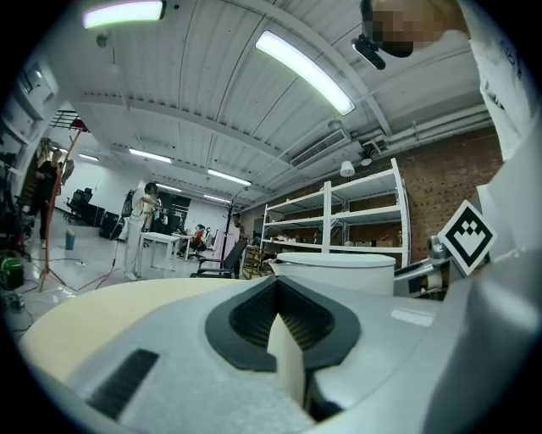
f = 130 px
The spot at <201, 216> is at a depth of 4.79 m.
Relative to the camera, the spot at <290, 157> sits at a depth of 2.77 m.
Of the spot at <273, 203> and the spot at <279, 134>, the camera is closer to the spot at <279, 134>.
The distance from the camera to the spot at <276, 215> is 4.00 m.
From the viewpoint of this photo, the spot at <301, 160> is 2.46 m away.
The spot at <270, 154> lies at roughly 2.48 m from the camera.
